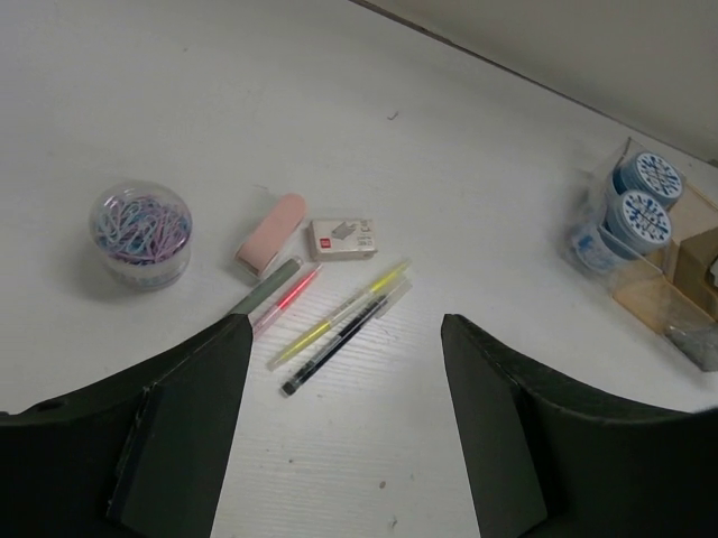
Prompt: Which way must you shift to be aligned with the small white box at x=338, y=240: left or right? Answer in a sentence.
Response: The lateral correction needed for the small white box is to the left.

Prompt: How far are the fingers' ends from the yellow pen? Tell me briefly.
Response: Distance from the fingertips to the yellow pen: 21.5 centimetres.

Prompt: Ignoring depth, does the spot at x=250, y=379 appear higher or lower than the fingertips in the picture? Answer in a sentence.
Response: The spot at x=250, y=379 is lower in the picture.

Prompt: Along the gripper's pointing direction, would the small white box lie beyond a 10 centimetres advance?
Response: Yep

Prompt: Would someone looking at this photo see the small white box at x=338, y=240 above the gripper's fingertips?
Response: Yep.

